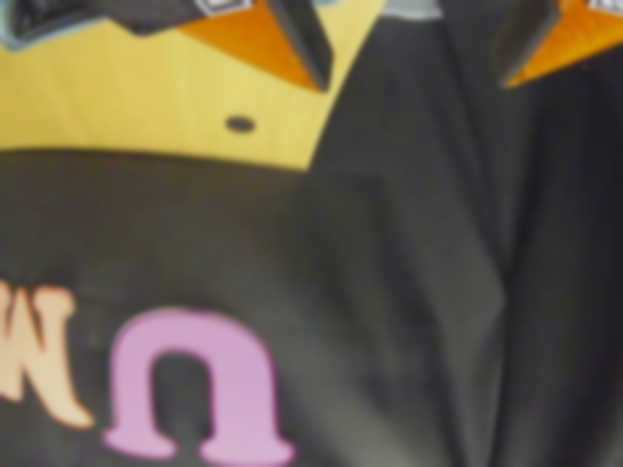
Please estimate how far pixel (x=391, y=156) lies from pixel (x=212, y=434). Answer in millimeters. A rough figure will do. 704
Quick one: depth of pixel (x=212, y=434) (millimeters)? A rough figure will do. 481
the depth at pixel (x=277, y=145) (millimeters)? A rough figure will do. 607
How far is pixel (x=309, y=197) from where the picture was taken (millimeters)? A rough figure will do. 688
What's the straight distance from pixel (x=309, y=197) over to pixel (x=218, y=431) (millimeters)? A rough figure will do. 517
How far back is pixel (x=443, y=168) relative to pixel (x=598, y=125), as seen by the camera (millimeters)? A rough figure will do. 304
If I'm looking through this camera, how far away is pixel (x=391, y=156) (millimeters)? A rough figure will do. 718
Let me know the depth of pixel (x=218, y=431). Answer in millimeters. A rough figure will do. 486
